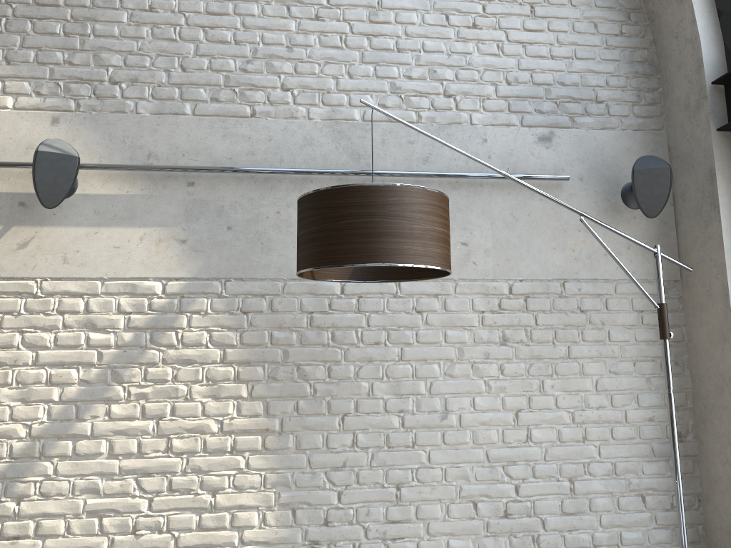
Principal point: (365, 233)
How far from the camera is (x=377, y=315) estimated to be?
2.98 m

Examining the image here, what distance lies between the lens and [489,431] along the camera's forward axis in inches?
116

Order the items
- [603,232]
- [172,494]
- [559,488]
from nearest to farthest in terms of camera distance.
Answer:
[172,494], [559,488], [603,232]

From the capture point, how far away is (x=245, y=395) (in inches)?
112

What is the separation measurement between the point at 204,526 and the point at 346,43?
7.73ft

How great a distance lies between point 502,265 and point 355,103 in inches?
42.6

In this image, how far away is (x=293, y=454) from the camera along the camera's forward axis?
111 inches

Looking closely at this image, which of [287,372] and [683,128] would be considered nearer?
[287,372]

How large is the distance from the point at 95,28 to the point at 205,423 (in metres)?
1.95

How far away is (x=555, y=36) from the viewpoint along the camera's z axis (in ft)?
11.0

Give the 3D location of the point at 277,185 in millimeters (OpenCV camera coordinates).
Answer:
(-422, -225, 3024)

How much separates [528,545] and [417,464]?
623 millimetres

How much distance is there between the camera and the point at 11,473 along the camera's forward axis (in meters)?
2.67

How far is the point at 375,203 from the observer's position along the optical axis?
2.04 meters

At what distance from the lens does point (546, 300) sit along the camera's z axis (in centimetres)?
309

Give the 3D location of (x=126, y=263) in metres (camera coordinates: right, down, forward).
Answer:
(-1.09, 0.14, 2.88)

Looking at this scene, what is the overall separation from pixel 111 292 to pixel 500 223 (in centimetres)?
186

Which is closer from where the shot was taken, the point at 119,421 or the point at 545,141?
the point at 119,421

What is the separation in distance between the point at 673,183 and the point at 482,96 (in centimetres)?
109

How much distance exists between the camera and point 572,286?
3.12m

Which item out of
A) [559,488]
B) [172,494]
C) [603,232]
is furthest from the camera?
[603,232]

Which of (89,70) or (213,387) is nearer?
(213,387)

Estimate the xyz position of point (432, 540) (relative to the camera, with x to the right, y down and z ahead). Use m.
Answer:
(0.30, 1.38, 2.83)
